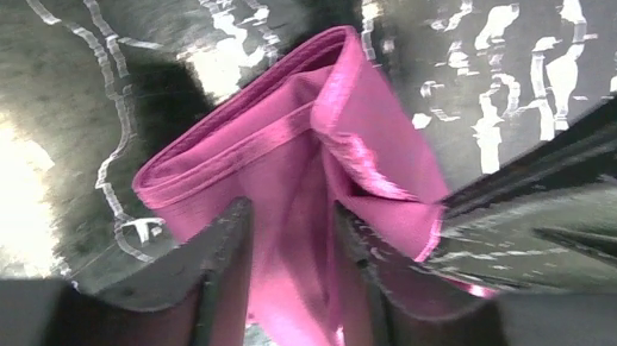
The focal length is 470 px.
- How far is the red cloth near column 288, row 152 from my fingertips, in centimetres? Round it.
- 2 centimetres.
